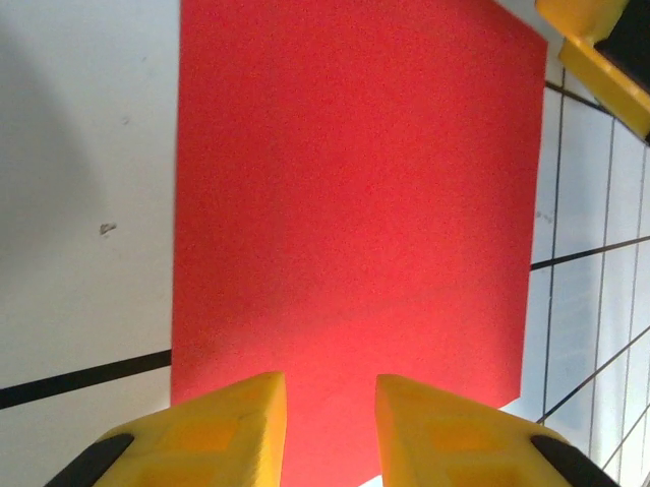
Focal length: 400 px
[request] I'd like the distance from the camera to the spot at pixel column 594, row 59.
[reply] About 4.6 inches.
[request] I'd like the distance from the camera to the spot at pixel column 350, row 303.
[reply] About 5.2 inches.
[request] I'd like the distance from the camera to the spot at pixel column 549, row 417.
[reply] About 10.2 inches.
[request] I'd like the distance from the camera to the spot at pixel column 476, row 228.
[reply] About 7.1 inches.
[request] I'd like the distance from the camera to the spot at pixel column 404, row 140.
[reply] About 5.7 inches.
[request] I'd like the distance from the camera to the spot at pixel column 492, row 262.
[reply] About 7.6 inches.
